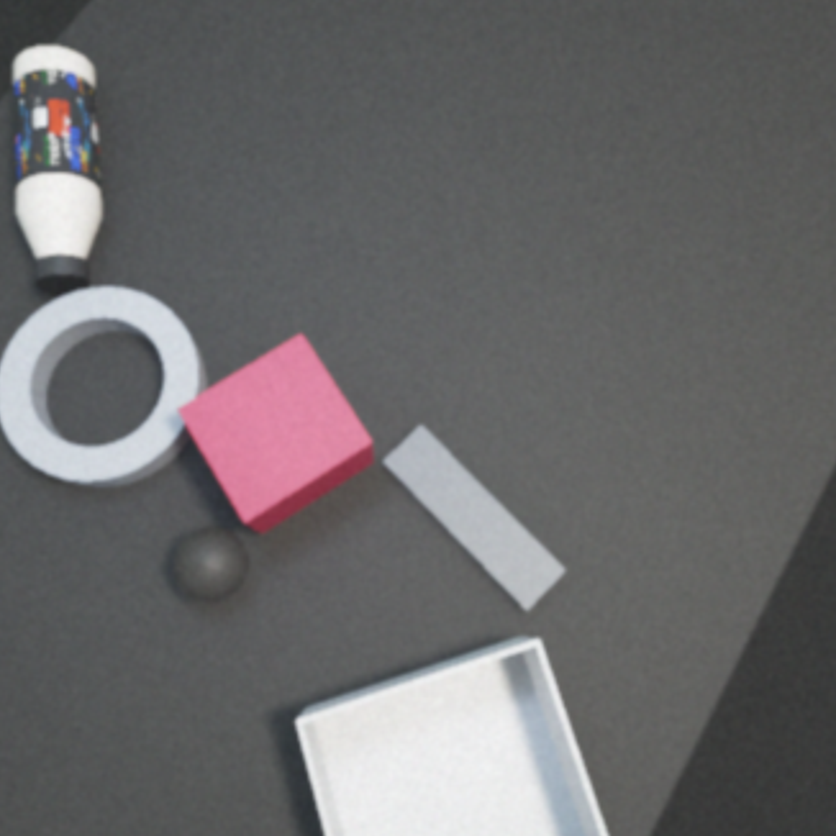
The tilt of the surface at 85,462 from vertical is 90°.
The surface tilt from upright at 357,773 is 90°.
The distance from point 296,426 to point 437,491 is 9.5cm.
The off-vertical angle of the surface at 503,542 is 90°.
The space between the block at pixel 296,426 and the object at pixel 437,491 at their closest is 0.6cm.
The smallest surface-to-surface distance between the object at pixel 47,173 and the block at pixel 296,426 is 10.8cm.
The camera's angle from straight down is 13°.
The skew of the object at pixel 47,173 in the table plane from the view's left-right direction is 81°.
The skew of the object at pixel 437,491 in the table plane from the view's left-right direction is 46°.
